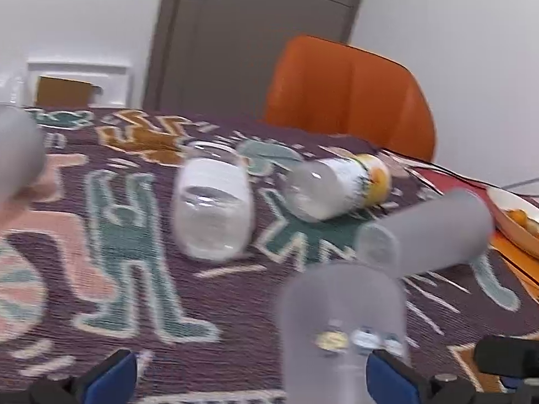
width across the labelled bottle at pixel (341, 183)	6.1cm.
the labelled bottle at pixel (341, 183) depth estimate	40.2cm.
the orange chair at pixel (352, 94) depth from viewpoint	93.6cm.
